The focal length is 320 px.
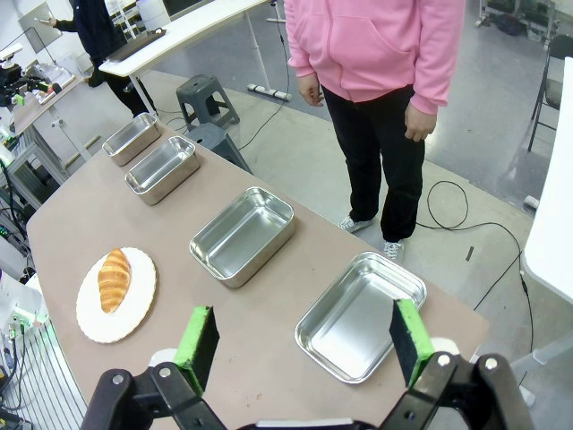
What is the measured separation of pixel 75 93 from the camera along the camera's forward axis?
4223 mm

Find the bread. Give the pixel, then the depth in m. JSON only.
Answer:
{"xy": [115, 279], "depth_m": 0.587}

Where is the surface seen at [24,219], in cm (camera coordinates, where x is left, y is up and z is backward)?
(221.7, 2.2, -207.8)

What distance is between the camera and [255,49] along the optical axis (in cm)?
220.2

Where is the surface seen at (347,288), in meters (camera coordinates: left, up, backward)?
(-0.097, -0.104, -0.498)

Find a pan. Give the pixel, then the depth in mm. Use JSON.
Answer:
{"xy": [360, 313], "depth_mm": 487}

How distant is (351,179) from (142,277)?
102.2 cm

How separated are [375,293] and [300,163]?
5.348 ft

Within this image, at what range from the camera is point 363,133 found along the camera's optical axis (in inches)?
42.35

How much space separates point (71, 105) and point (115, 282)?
4854 millimetres

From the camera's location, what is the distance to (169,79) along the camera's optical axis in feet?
11.328

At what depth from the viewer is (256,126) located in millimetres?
2419

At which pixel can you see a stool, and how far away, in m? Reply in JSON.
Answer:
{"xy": [207, 98], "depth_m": 2.343}

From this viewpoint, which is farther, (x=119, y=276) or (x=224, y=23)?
(x=224, y=23)

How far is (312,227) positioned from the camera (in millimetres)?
606

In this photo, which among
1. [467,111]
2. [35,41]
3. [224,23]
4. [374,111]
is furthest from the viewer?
[35,41]

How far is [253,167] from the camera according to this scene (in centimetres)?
213.9

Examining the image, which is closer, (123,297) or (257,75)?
(123,297)

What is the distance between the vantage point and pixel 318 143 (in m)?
2.128

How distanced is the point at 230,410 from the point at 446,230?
1.417m
